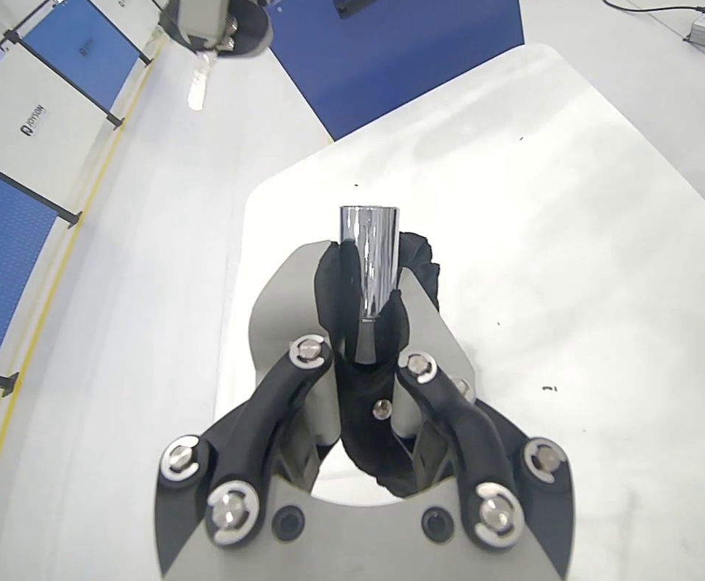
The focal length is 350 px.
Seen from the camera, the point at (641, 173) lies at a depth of 13.8 in.
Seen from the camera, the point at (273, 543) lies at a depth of 2.3 in.
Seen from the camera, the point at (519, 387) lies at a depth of 12.8 in.
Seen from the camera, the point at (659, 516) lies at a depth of 9.3 in.
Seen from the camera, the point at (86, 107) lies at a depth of 135.9 in.
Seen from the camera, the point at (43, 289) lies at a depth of 104.1 in.
